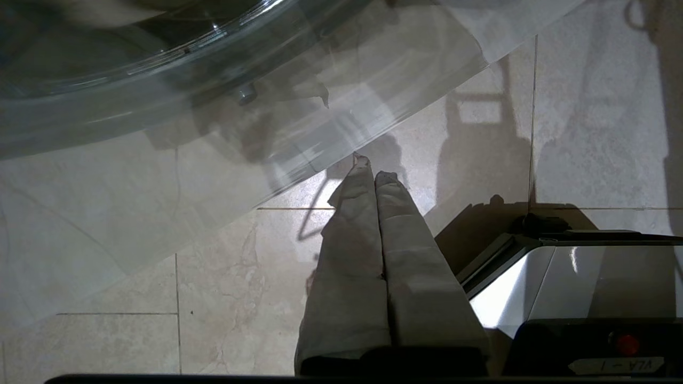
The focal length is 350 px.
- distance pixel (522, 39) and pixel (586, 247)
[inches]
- Best guess: 16.5 in.
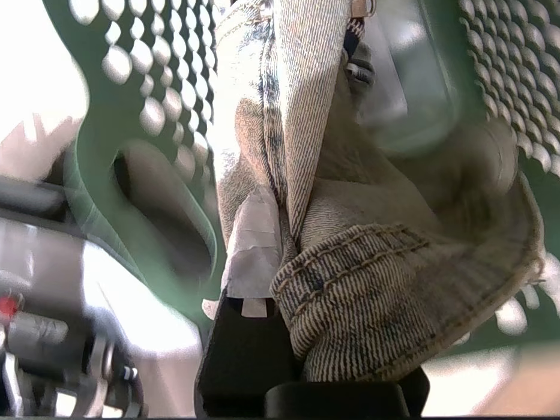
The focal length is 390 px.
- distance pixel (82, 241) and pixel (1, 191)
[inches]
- Best guess: 5.1 in.
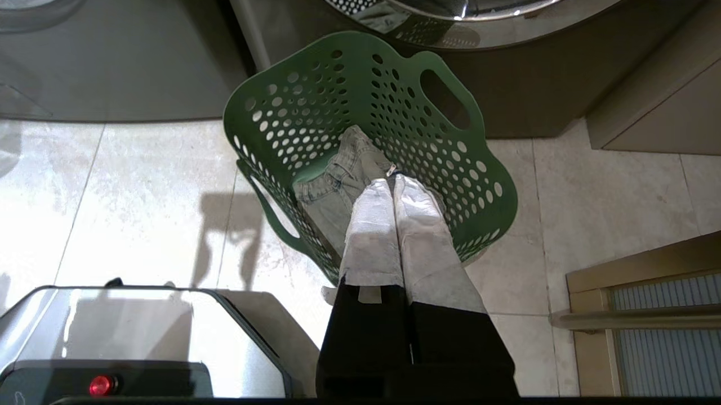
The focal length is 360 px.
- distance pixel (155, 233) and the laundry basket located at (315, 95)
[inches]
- Best guess: 18.2 in.
